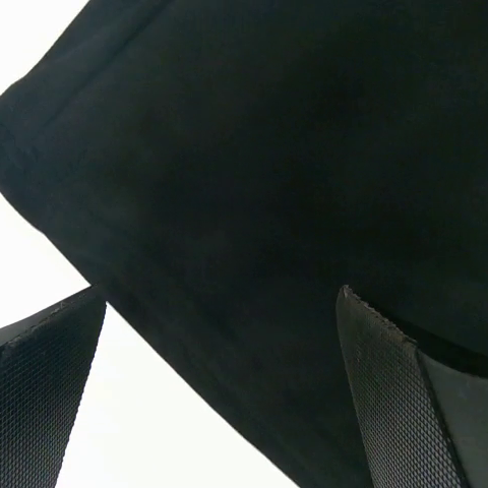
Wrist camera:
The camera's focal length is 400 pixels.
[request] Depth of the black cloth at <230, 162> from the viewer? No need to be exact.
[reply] 17cm.
